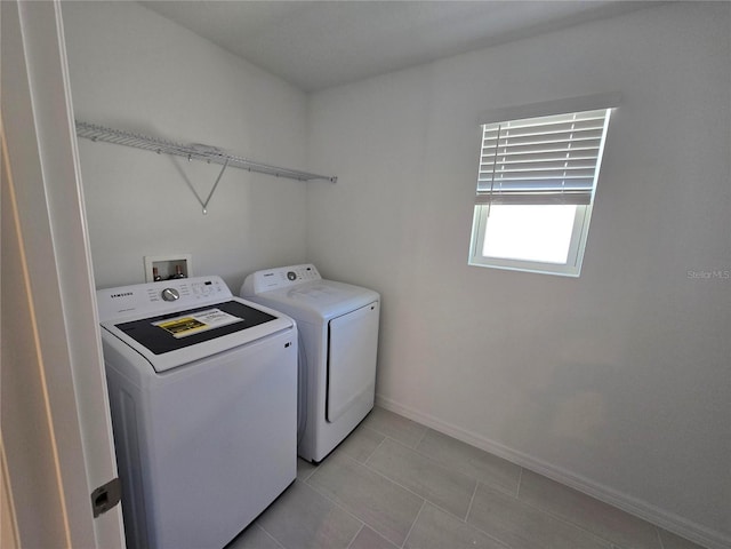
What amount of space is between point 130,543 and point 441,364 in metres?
1.73

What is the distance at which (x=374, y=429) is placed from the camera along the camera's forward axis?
205 centimetres

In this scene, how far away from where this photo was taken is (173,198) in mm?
1623

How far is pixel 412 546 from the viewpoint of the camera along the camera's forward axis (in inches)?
52.1

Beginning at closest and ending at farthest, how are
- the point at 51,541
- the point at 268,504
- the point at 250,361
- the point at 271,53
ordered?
the point at 51,541 < the point at 250,361 < the point at 268,504 < the point at 271,53

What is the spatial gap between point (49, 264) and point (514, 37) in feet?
6.72

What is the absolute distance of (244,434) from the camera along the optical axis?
4.07 ft

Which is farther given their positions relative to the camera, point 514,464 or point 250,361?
point 514,464

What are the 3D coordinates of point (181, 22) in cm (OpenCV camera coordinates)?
(-96, -131, 151)

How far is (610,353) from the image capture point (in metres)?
1.48

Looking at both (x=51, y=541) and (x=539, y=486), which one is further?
(x=539, y=486)

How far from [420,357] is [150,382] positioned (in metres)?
1.58

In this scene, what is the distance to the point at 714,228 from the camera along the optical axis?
48.7 inches

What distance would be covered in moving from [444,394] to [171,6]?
2.64 metres

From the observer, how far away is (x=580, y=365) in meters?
1.56

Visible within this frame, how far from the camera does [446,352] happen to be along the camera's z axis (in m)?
1.96

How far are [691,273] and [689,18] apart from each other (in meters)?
1.07

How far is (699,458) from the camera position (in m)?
1.36

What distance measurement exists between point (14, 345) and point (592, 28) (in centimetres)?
220

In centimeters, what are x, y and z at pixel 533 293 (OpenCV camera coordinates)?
(95, 11, 164)

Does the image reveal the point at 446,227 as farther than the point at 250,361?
Yes

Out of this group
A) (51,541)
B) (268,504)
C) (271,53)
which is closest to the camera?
(51,541)

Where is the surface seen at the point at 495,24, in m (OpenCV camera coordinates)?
(0.64, -1.22, 1.43)
